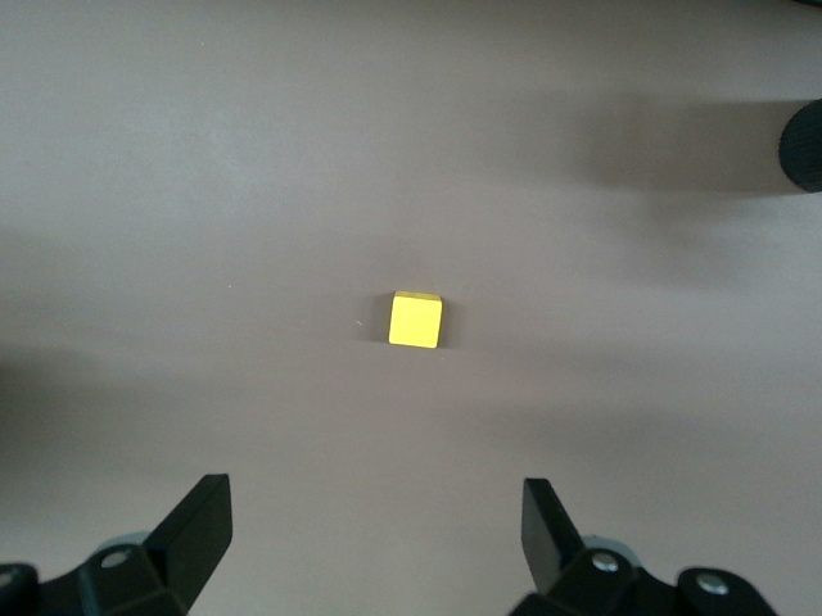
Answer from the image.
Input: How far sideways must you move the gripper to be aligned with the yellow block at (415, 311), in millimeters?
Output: 15 mm to the right.
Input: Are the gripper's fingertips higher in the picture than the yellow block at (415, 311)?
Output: No.
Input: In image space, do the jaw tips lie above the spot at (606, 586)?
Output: Yes.
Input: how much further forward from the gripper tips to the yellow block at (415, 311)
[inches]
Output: 13.9 in.
